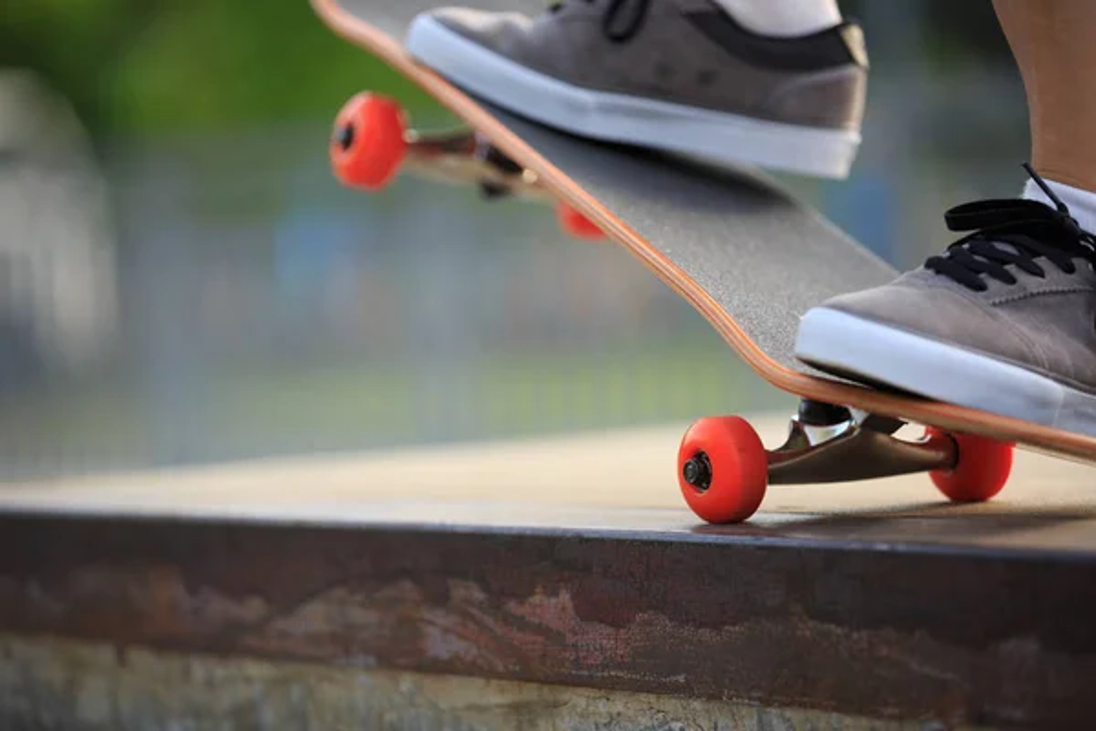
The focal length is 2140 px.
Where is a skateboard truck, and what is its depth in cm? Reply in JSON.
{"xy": [828, 457], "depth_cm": 108.0}
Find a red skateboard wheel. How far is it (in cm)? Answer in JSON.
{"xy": [722, 470], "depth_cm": 103.3}
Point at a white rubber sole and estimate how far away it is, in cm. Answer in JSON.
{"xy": [629, 110], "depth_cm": 129.4}
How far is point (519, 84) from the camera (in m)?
1.308
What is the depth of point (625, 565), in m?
1.018
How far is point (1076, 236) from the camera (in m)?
1.004
